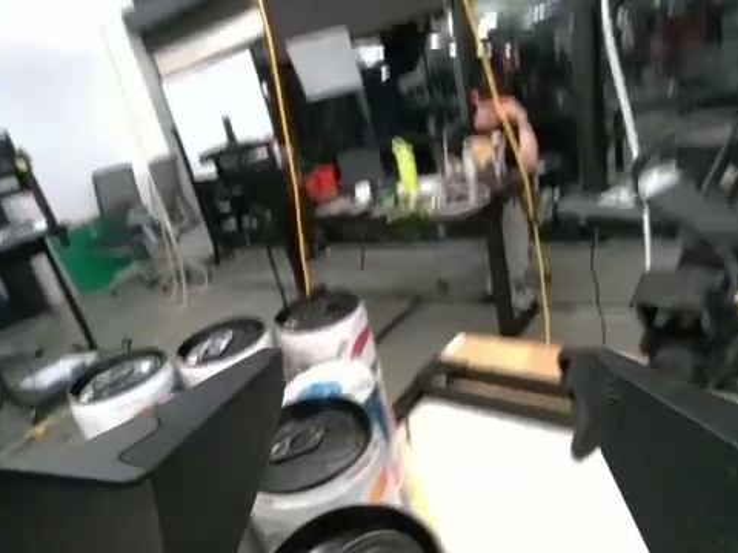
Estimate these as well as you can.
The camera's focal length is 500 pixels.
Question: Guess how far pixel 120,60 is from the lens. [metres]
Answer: 4.50 meters.

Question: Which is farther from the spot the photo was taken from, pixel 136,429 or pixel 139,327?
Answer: Pixel 139,327.

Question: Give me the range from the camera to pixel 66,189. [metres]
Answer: 4.38 meters.

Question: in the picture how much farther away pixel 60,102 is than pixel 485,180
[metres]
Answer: 2.09 meters.

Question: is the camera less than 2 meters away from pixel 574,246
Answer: No.

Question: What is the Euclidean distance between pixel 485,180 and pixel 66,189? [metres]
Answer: 3.84 meters.

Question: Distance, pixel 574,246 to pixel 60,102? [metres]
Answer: 4.30 meters.

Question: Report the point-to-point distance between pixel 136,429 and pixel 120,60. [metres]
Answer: 5.31 meters.

